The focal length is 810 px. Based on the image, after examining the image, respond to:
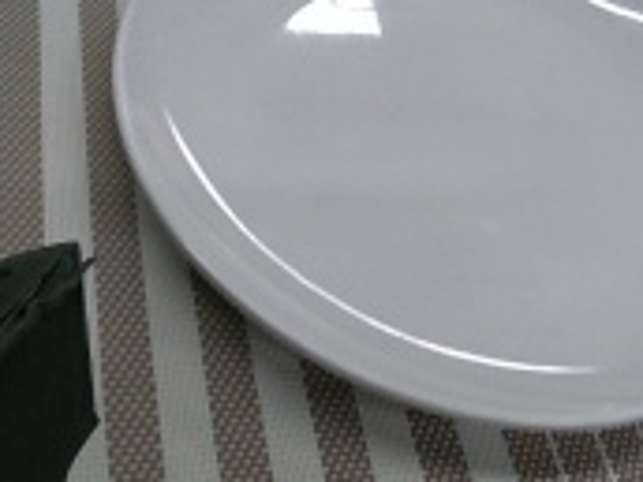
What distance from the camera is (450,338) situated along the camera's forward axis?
201 millimetres

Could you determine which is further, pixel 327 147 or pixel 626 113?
pixel 626 113

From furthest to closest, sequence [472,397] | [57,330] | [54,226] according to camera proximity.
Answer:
[54,226]
[472,397]
[57,330]

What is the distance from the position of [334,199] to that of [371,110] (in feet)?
0.126

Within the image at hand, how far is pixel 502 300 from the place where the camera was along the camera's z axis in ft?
0.699

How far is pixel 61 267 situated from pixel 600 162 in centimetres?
20.5

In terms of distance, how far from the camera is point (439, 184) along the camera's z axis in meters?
0.235

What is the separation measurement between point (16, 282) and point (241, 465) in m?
0.104

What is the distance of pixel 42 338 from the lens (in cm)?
8.0

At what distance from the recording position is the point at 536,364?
7.66 inches

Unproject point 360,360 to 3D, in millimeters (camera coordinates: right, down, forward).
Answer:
(9, 27, 180)

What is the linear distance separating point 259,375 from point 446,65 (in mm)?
130

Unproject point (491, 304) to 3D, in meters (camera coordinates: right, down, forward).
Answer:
(0.045, 0.017, 0.212)

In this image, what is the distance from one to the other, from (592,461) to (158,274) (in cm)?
11.5

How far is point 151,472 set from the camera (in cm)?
17.2

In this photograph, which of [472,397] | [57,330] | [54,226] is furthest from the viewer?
[54,226]

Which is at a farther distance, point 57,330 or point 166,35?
point 166,35

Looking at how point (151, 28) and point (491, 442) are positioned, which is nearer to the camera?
point (491, 442)

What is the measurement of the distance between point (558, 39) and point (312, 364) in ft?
0.519

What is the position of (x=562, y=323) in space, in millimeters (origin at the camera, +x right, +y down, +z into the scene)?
(62, 21, 209)

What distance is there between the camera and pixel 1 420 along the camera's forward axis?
7.2cm

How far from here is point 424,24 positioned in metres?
0.275

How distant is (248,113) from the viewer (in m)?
0.235
